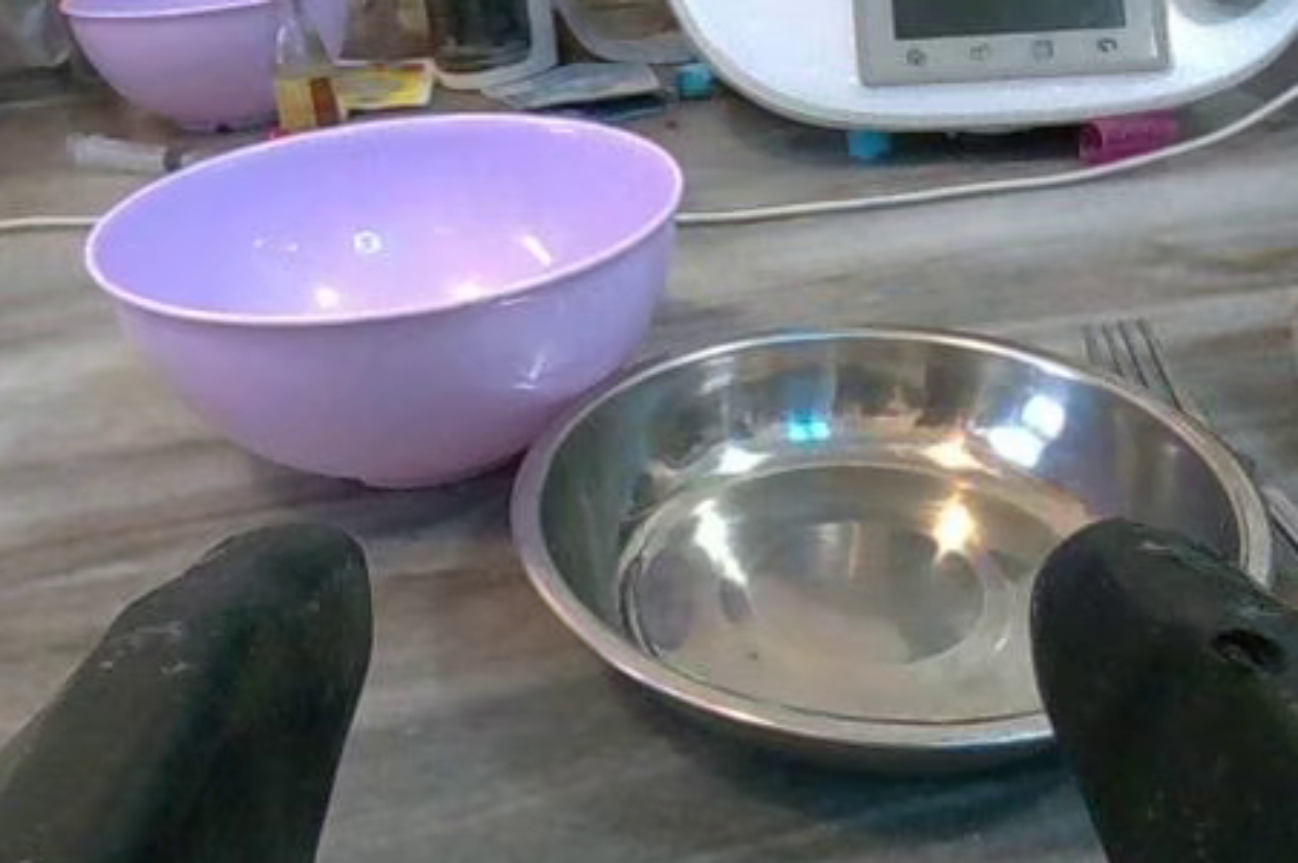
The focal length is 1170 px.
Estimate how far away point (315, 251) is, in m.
0.318
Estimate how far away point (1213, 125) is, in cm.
46.9
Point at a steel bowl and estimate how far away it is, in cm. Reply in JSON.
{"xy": [795, 530], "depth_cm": 24.9}
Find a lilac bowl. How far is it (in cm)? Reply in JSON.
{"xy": [499, 257], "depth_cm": 31.7}
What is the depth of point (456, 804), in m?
0.198
